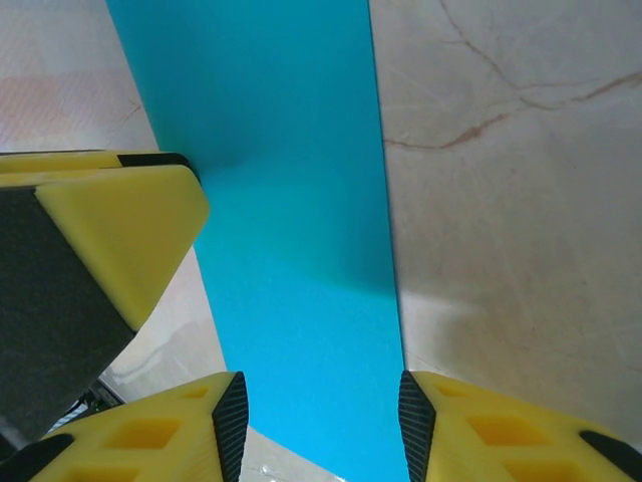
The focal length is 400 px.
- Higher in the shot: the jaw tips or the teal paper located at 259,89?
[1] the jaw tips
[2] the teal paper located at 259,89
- 2
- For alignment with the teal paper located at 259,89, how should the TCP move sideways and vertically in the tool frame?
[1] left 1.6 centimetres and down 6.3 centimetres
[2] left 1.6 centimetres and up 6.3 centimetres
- 2
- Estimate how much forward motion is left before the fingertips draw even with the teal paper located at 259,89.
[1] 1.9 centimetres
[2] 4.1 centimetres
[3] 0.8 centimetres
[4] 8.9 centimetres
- 2
